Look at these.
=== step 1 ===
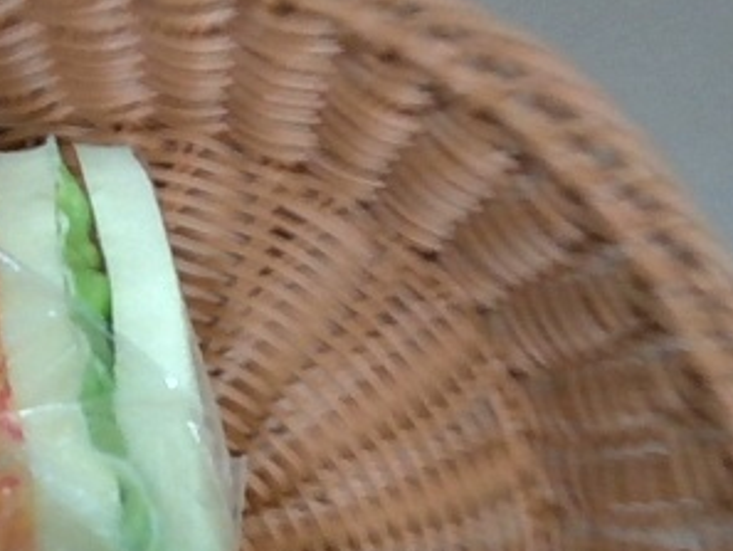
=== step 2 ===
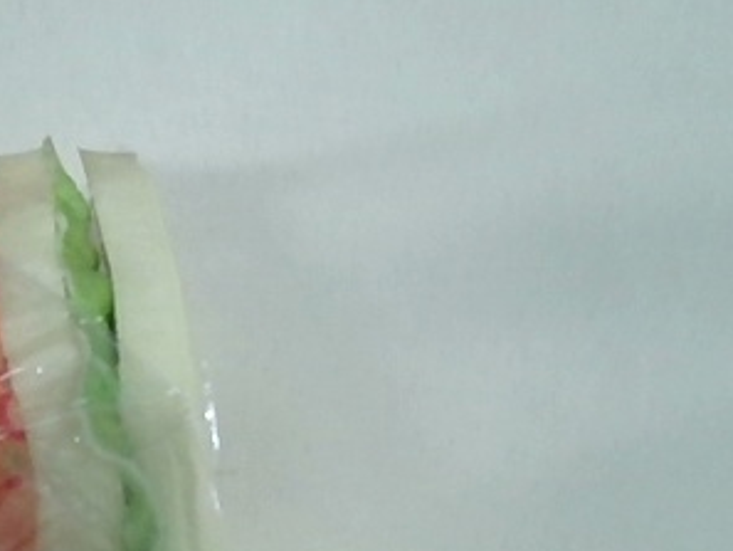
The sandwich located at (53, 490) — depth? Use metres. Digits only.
0.111
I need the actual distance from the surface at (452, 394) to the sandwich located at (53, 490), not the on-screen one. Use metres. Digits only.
0.140
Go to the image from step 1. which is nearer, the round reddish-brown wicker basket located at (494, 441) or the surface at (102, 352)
surface at (102, 352)
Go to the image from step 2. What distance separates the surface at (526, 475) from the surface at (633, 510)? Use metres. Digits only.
0.031
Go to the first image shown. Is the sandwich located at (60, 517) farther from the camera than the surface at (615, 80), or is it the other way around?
surface at (615, 80)
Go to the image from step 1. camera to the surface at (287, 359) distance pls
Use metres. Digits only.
0.218
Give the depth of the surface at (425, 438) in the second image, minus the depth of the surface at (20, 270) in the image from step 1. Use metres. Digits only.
0.104
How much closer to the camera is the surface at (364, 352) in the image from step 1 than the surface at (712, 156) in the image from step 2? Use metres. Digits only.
0.048
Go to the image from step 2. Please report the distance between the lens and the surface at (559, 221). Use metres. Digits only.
0.252
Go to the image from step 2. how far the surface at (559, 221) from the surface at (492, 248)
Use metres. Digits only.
0.020
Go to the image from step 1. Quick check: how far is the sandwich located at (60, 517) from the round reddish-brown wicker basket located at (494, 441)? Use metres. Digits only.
0.133
